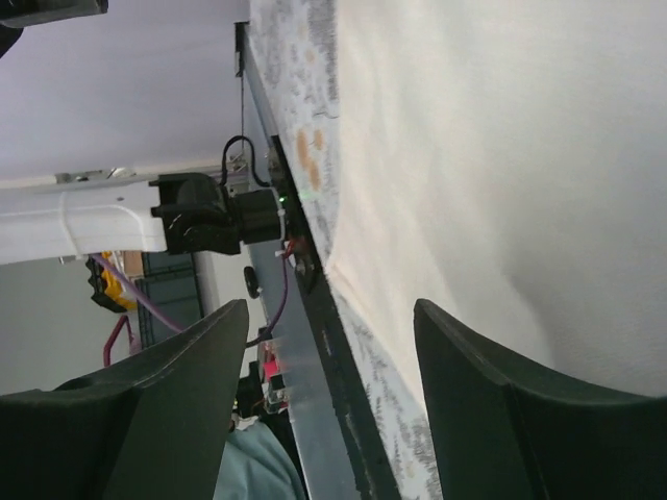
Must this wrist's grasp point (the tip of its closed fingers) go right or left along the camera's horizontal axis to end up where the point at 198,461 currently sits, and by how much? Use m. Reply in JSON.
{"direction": "left", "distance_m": 0.031}

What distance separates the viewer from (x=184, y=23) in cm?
57.0

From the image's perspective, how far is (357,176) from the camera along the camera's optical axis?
0.275m

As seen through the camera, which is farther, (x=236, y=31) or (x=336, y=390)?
(x=236, y=31)

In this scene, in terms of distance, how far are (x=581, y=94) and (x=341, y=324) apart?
11.63 inches

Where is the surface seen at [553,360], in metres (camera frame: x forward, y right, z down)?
(0.144, 0.078, 0.038)

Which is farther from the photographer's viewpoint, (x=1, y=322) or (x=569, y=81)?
(x=1, y=322)

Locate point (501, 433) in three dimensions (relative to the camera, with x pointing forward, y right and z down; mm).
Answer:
(71, 29, 31)

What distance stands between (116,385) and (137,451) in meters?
0.011

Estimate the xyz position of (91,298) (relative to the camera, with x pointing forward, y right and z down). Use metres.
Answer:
(2.509, -1.500, 0.271)

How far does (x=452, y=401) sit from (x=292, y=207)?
1.273ft

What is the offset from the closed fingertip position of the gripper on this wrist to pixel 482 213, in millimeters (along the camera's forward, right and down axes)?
(16, 61, -36)

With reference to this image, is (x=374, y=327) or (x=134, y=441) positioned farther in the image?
(x=374, y=327)

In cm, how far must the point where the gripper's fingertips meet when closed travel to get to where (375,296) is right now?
13.9

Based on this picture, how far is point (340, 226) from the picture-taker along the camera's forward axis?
322 mm

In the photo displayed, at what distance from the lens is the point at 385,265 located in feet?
0.853

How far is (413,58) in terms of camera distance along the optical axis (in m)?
0.192

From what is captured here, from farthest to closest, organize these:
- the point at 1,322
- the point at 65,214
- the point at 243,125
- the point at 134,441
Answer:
the point at 1,322
the point at 243,125
the point at 65,214
the point at 134,441

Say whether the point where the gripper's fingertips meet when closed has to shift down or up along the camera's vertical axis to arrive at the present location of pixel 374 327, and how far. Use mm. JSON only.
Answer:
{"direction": "down", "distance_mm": 34}

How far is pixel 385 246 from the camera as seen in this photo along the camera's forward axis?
25.5 centimetres

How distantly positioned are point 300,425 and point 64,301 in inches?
92.73

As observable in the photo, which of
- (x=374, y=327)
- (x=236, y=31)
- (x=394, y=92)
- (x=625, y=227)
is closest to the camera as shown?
(x=625, y=227)

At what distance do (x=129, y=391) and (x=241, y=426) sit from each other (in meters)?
1.145

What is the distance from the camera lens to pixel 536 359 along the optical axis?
0.151 meters

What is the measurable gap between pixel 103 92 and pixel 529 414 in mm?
726

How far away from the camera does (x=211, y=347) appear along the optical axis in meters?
0.104

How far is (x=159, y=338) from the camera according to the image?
2322 mm
